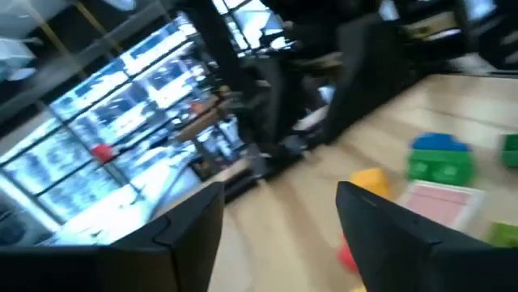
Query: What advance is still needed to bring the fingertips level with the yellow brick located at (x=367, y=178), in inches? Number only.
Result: 8.1
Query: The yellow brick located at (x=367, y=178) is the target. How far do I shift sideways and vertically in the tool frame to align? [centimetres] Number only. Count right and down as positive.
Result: (12.6, 9.5)
